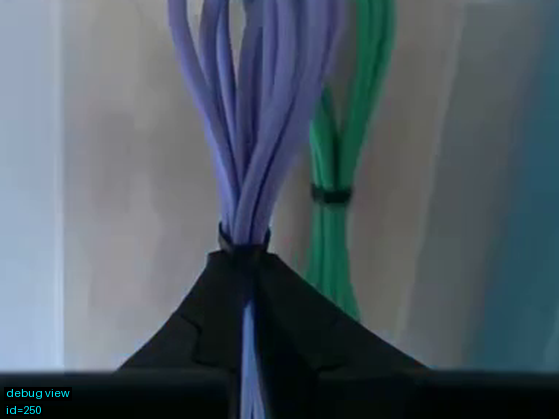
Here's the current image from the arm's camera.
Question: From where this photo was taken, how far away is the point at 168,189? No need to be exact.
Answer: 15 cm

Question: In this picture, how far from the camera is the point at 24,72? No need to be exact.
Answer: 13 cm

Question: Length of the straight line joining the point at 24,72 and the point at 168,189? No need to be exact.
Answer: 6 cm

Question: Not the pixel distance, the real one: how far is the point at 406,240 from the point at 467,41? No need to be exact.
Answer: 6 cm

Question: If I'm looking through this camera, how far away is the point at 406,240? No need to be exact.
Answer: 17 cm

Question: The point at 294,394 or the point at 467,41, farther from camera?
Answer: the point at 467,41

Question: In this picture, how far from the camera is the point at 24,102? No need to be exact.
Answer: 14 cm

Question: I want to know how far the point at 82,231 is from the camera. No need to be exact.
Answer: 15 cm

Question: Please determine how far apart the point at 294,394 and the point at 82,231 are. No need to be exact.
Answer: 11 cm

